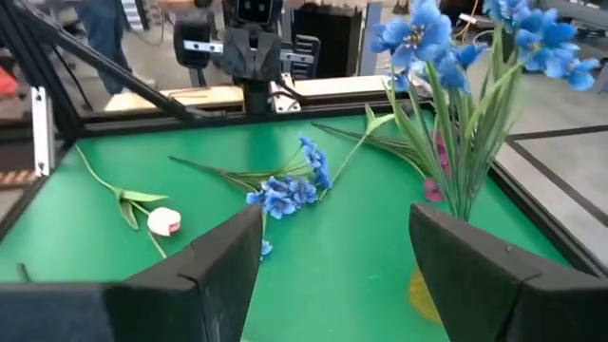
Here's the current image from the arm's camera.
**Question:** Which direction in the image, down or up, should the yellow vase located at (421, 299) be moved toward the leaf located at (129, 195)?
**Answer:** up

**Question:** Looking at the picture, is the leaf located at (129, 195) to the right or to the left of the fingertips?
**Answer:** left

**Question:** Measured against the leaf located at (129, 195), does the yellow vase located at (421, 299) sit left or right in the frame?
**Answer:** right

